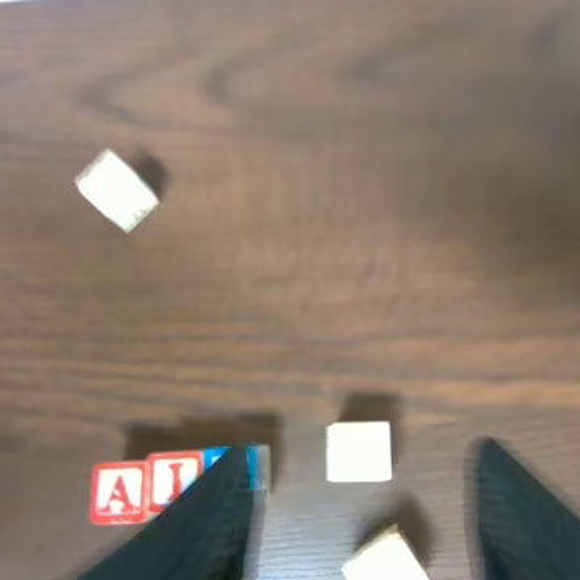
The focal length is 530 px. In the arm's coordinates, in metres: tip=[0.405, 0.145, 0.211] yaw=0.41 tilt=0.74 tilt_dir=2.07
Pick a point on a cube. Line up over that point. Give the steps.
Cube: at (358, 440)
Where the gripper would land: (384, 465)
Gap right in the image: about -0.013 m
Gap up in the image: about 0.012 m
Image right, in the arm's axes = (cos(yaw), sin(yaw)) = (cos(0.41), sin(0.41)) = (0.917, 0.399)
Image up, in the arm's axes = (-sin(yaw), cos(yaw)) = (-0.399, 0.917)
Move = gap right * image right + gap up * image up = -0.013 * (0.917, 0.399) + 0.012 * (-0.399, 0.917) = (-0.017, 0.006) m
Goal = tip + move = (0.405, 0.145) + (-0.017, 0.006) = (0.388, 0.151) m
Length of the move = sqrt((-0.017)^2 + 0.006^2) = 0.018 m
Lined up before the move (within 0.02 m)? 0.018 < 0.02, so yes
